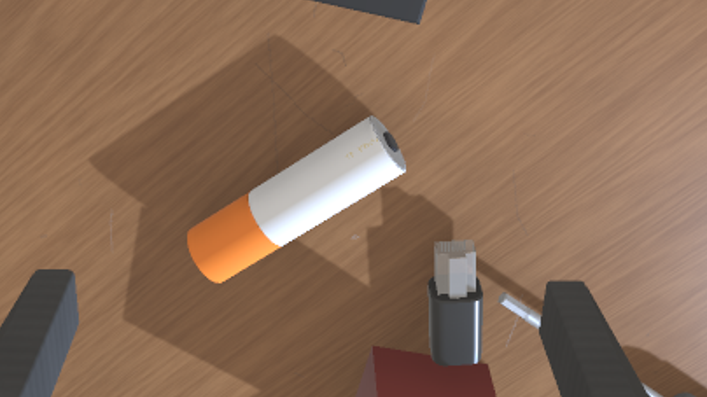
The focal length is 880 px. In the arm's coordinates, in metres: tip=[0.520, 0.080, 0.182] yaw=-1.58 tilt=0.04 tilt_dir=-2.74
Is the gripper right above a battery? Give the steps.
Battery: pixel (296, 200)
Going straight down, the gripper lands at: (309, 112)
Gap right in the image ~ -0.004 m
Gap up in the image ~ -0.019 m
Image right, in the arm's axes = (cos(yaw), sin(yaw)) = (cos(-1.58), sin(-1.58)) = (-0.009, -1.000)
Image up, in the arm's axes = (-sin(yaw), cos(yaw)) = (1.000, -0.009)
Move = gap right * image right + gap up * image up = -0.004 * (-0.009, -1.000) + (-0.019) * (1.000, -0.009) = (-0.019, 0.004) m
New position = tip + move = (0.520, 0.080) + (-0.019, 0.004) = (0.501, 0.084) m
Length of the move = sqrt((-0.019)**2 + 0.004**2) = 0.019 m
Lined up (within 0.02 m)? 0.019 < 0.02, so yes
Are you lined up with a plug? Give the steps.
Plug: pixel (455, 305)
Going straight down, the gripper lands at: (309, 112)
Gap right in the image ~ 0.046 m
Gap up in the image ~ -0.058 m
Image right, in the arm's axes = (cos(yaw), sin(yaw)) = (cos(-1.58), sin(-1.58)) = (-0.009, -1.000)
Image up, in the arm's axes = (-sin(yaw), cos(yaw)) = (1.000, -0.009)
Move = gap right * image right + gap up * image up = 0.046 * (-0.009, -1.000) + (-0.058) * (1.000, -0.009) = (-0.058, -0.045) m
New position = tip + move = (0.520, 0.080) + (-0.058, -0.045) = (0.462, 0.035) m
Length of the move = sqrt((-0.058)**2 + (-0.045)**2) = 0.073 m
Lined up (within 0.02 m)? 0.073 >= 0.02, so no
